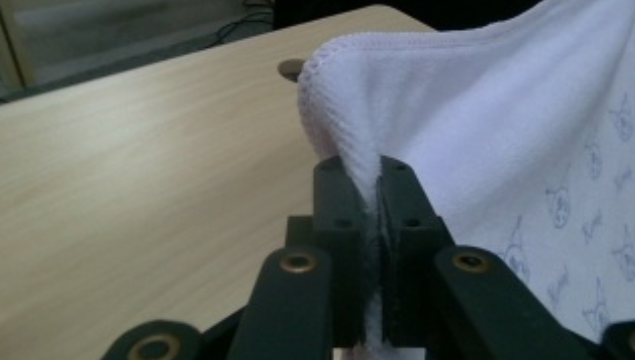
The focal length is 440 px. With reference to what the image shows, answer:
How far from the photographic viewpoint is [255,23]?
193.5 cm

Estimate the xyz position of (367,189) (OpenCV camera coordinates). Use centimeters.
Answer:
(1.1, 0.2, 9.9)

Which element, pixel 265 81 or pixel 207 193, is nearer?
pixel 207 193

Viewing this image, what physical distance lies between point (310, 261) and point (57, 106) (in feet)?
1.246

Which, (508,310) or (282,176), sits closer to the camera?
(508,310)

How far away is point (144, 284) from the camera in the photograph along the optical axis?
27.2 centimetres

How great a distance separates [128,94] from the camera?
399 millimetres

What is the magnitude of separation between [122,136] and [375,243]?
1.055 feet

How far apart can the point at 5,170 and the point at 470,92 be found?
32.0 centimetres

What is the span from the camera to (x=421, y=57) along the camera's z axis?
15.1cm

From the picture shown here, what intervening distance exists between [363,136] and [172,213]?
237 mm

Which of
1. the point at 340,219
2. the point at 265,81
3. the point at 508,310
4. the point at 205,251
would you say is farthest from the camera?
the point at 265,81

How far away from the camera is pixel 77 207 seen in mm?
303

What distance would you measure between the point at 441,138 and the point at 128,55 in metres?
1.643

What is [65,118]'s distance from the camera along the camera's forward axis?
364mm

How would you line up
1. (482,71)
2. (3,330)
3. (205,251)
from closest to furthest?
(482,71)
(3,330)
(205,251)

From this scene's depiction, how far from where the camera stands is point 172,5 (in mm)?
1870

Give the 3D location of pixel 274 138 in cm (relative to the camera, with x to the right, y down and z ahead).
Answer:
(-3.9, -3.7, 38.9)

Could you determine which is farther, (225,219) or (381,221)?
(225,219)

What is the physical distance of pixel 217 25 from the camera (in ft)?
6.028

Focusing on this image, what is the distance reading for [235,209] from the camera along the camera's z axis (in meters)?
0.325

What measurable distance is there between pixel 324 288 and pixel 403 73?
9.8 centimetres

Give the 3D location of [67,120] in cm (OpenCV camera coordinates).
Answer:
(-20.8, -5.0, 36.1)
